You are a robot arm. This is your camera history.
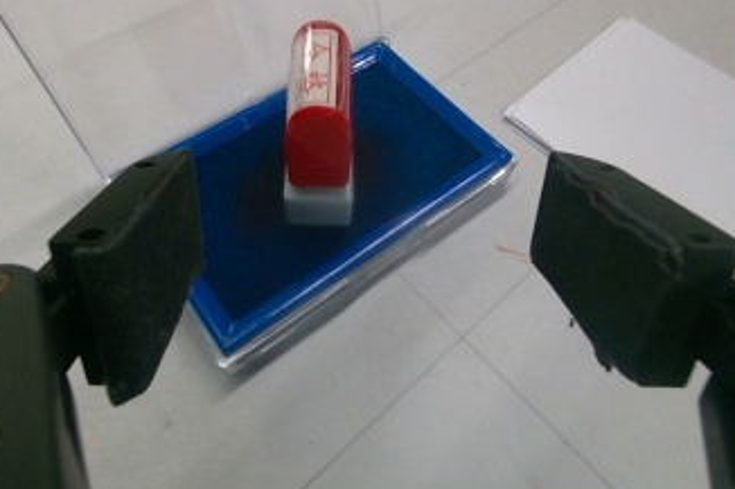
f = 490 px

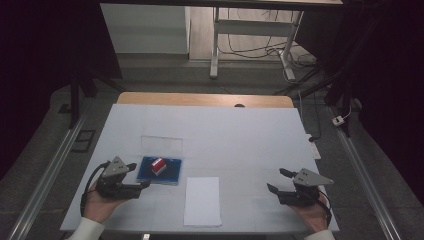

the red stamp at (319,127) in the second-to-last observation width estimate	19 mm
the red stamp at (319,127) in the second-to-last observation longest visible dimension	67 mm
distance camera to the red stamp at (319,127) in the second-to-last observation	140 mm
